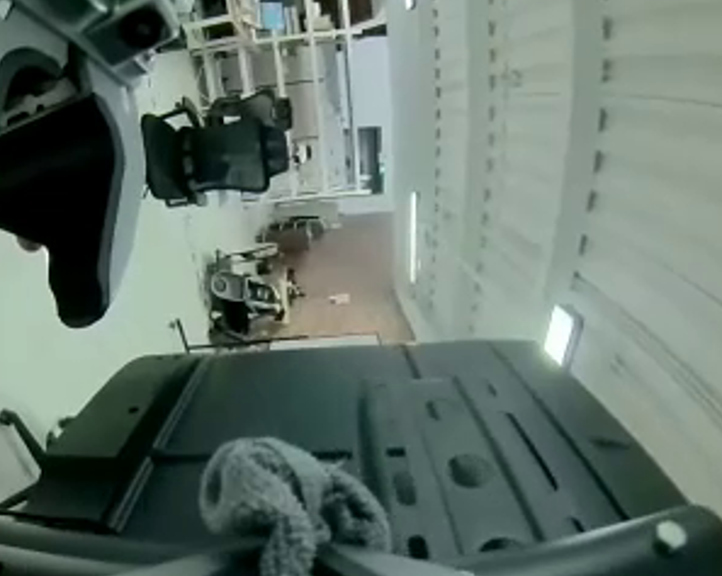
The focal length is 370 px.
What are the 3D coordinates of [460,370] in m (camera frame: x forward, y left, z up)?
(0.516, -0.145, -0.115)

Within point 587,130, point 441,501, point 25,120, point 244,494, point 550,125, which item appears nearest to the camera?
point 244,494

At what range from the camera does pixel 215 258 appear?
400.3 cm

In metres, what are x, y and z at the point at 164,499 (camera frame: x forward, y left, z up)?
(0.276, 0.184, -0.197)

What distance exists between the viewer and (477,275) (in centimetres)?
394.1

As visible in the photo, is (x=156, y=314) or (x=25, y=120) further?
(x=156, y=314)

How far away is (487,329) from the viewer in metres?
3.68

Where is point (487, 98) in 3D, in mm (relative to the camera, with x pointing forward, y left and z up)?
(3290, -1178, 1756)

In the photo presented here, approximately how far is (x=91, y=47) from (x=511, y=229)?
3369mm

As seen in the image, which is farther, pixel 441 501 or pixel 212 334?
pixel 212 334

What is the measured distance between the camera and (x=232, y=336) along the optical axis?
388.4cm

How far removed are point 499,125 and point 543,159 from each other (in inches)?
31.44

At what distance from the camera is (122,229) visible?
0.14 meters

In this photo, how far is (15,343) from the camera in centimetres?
113.0

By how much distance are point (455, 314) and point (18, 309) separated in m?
3.96

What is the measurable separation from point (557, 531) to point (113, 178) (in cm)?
28.5

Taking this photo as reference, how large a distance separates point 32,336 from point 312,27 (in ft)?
14.34

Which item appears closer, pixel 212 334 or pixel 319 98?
pixel 212 334

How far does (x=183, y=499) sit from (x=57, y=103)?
32.5 cm

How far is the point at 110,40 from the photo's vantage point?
0.12 meters

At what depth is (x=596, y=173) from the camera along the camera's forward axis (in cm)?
205.0

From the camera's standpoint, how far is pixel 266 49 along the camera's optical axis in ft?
13.79

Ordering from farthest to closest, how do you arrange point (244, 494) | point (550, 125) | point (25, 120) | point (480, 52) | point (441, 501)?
1. point (480, 52)
2. point (550, 125)
3. point (441, 501)
4. point (25, 120)
5. point (244, 494)
